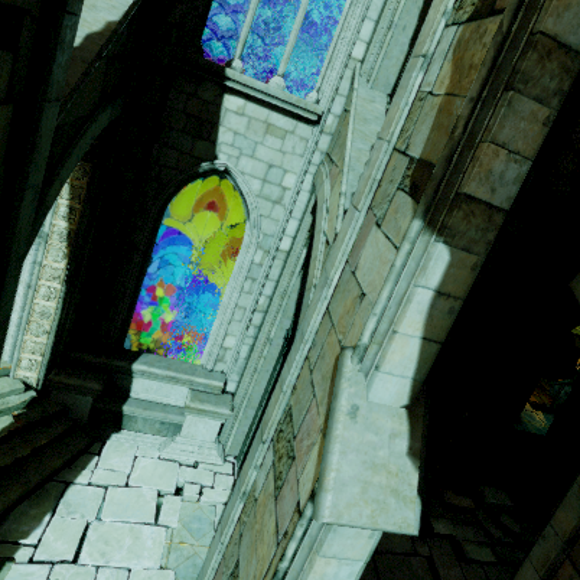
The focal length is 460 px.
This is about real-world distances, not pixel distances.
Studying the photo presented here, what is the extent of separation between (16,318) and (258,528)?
248 inches

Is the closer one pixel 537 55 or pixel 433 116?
pixel 537 55

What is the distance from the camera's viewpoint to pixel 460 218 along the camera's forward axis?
3.49 meters

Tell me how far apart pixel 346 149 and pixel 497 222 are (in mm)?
3776

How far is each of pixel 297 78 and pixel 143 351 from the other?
11.0 metres

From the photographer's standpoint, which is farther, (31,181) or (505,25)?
(31,181)

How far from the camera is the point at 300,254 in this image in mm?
9114

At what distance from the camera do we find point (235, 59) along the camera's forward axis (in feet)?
26.8

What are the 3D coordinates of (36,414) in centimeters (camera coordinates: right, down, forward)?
(-457, 221, 963)

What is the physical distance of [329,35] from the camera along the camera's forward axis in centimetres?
1480

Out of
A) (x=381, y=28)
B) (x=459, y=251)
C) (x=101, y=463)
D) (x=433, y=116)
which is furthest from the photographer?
(x=101, y=463)

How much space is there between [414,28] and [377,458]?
6936 mm

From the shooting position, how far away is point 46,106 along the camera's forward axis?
4676 mm

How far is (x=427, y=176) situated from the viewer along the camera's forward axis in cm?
380

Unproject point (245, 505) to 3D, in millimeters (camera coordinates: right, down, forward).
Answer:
(-524, 2860, 6788)

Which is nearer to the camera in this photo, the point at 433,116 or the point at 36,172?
the point at 433,116

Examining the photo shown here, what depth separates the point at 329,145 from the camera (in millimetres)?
8505

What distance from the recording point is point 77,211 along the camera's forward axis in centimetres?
843

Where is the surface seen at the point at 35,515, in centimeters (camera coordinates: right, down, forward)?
(-404, 358, 868)

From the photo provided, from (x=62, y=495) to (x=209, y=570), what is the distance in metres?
3.31

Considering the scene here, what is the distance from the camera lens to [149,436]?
35.0 ft

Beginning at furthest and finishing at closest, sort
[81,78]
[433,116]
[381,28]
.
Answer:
1. [381,28]
2. [81,78]
3. [433,116]

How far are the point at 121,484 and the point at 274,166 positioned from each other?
661 centimetres
